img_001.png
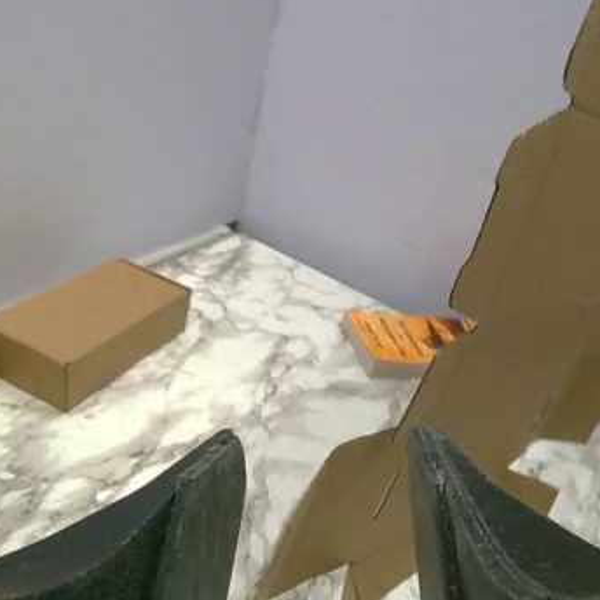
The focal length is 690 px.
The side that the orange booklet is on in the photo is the right.
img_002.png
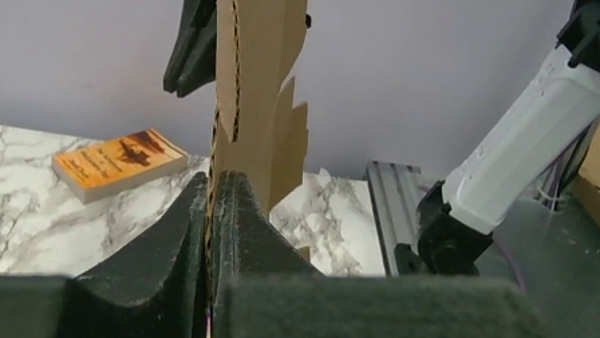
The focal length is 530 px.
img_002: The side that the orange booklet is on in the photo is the left.
